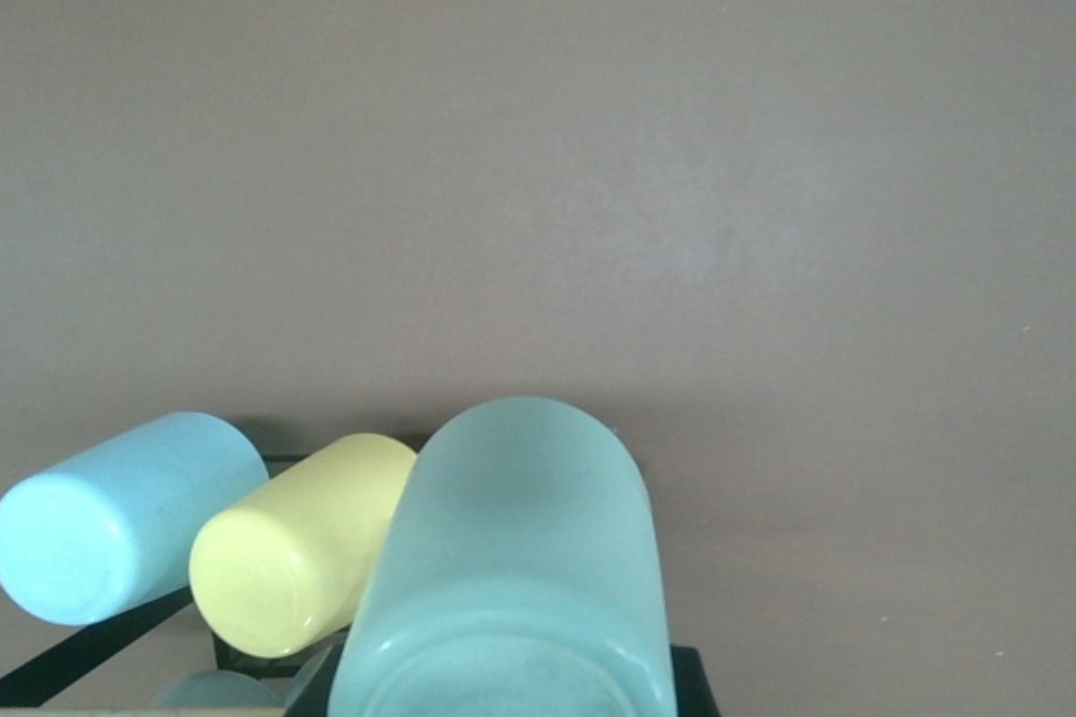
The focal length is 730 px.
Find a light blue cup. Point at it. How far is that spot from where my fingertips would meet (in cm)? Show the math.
Where the fingertips would meet: at (520, 681), depth ≈ 16.4 cm
Light blue cup: at (91, 536), depth ≈ 25.8 cm
Forward = object depth - fingertip depth = 25.8 - 16.4 = 9.4 cm
Right of the fingertips ≈ -15.9 cm
Down from the fingertips ≈ -1.7 cm
Total distance = sqrt(forward^2 + right^2 + down^2) = sqrt(9.4^2 + (-15.9)^2 + (-1.7)^2) = 18.5 cm
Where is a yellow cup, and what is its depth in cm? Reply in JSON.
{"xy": [284, 562], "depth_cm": 25.2}
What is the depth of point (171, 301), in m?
0.411
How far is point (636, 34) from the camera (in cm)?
37.6
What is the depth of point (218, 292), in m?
0.409
